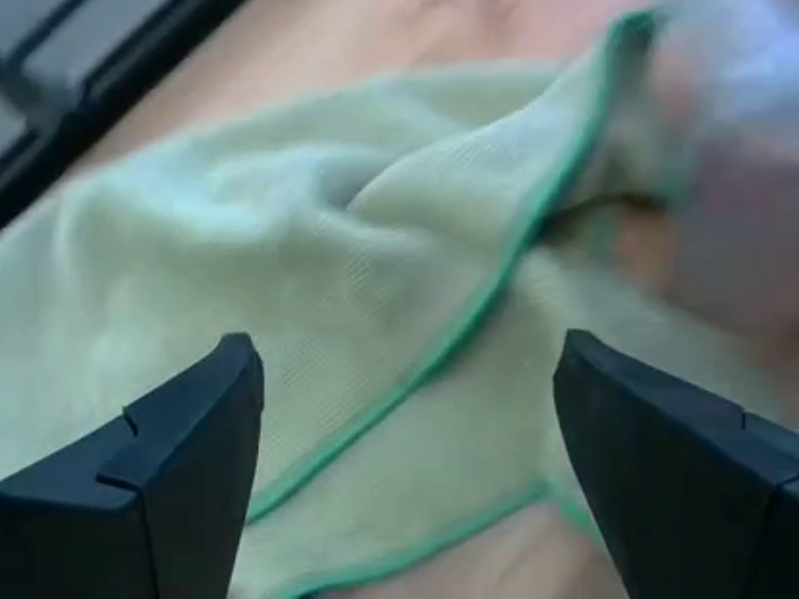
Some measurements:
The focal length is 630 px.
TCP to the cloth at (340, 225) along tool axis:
12.8 cm.
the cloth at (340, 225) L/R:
Left.
